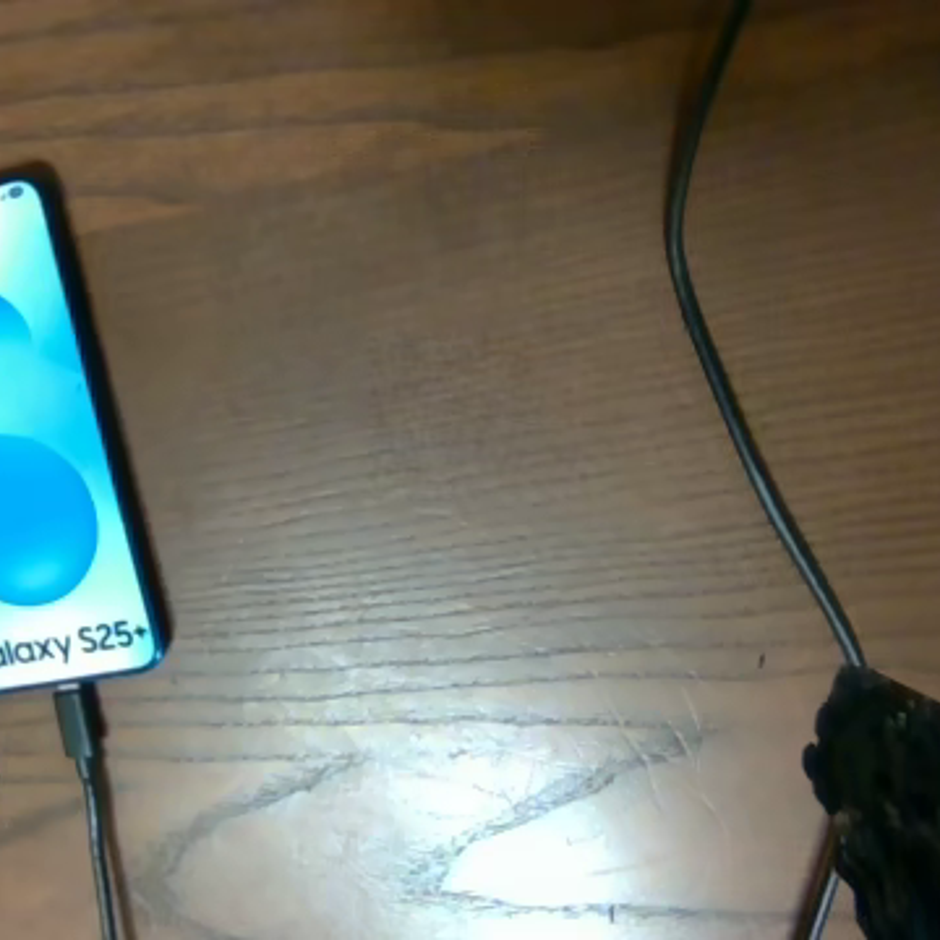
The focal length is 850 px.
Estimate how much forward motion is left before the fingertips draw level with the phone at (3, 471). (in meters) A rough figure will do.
0.17 m.
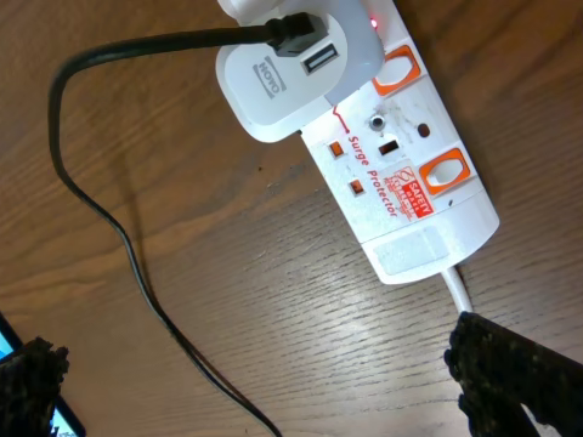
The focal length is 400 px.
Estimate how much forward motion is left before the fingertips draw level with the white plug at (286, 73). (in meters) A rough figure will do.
0.10 m.
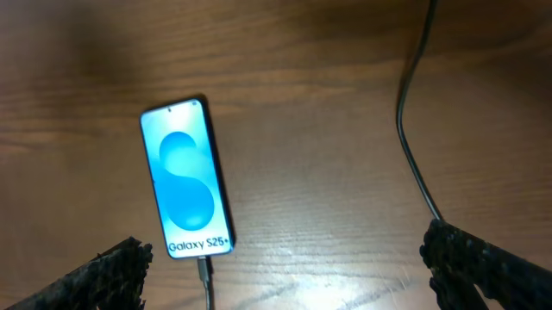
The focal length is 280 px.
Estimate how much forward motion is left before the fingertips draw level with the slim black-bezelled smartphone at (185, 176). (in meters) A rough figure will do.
0.18 m.
